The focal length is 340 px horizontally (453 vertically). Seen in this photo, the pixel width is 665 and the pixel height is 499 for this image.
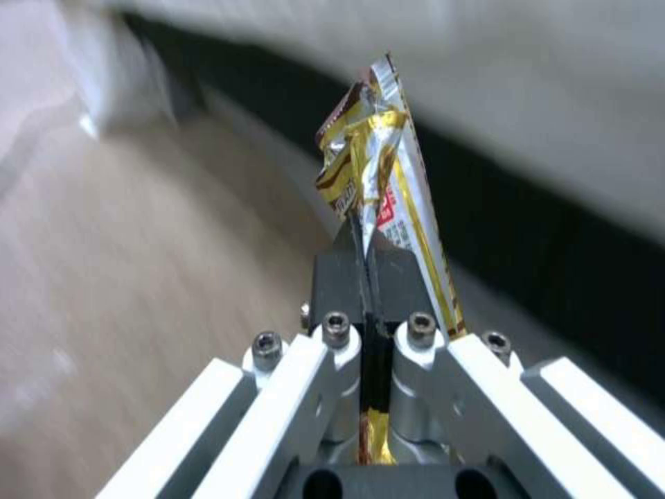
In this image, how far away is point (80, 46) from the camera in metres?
0.78

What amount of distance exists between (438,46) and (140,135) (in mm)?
925

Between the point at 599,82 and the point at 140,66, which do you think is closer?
the point at 599,82

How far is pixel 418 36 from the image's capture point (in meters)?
0.22

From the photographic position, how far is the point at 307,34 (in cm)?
30.7

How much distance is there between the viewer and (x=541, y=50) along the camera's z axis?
17.3 cm

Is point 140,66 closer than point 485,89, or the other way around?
point 485,89

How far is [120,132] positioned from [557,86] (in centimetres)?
99.2

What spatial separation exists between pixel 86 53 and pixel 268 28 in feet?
2.30

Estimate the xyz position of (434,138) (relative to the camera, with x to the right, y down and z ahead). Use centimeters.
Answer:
(8.2, -6.8, 27.3)

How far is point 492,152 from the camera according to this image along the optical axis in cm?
23.6

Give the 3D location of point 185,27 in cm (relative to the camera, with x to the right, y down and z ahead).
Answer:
(-22.4, -25.2, 50.0)

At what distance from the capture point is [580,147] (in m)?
0.18

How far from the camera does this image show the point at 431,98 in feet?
0.80

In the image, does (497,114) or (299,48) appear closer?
(497,114)

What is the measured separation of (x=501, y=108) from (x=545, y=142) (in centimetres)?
3.0

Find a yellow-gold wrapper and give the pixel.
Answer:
[377,179]

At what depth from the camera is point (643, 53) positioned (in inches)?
5.63
